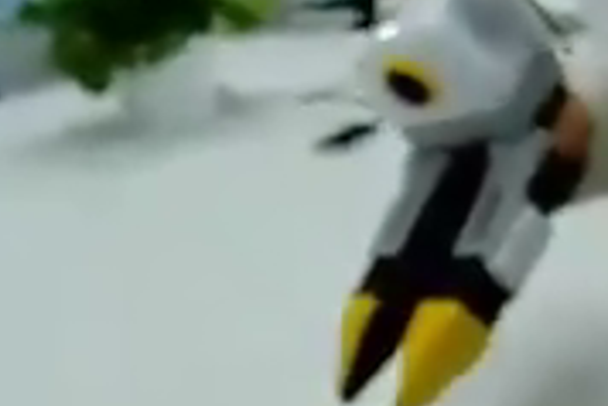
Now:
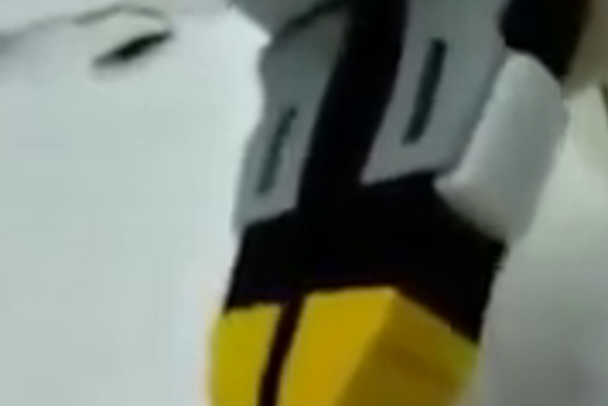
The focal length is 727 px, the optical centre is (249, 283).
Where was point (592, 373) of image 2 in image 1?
[582, 400]
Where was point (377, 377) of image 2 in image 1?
[433, 355]
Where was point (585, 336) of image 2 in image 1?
[588, 380]
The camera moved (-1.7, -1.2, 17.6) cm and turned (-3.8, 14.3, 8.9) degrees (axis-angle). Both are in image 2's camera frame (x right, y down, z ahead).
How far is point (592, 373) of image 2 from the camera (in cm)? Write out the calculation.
Same point in image 1: (582, 400)
Lens distortion: too large to triangulate
Depth by eye ≈ 20.1 cm
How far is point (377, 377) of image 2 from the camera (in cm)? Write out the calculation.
Same point in image 1: (433, 355)
Lens distortion: small
With the camera's turn undone = (433, 355) rotated by (3.8, -14.3, -8.9) degrees = (253, 291)
Shift in x = 253 - 377 = -124 px
Pixels from centre = 253 - 249 = 4 px
Depth = (focal length × move right - pixels from centre × move ahead) / shift = (727 × (-1.7) - 4 × 17.6) / (-124) = (-1235.9 - 70.4) / (-124) = -1306.3 / (-124) = 10.5 cm
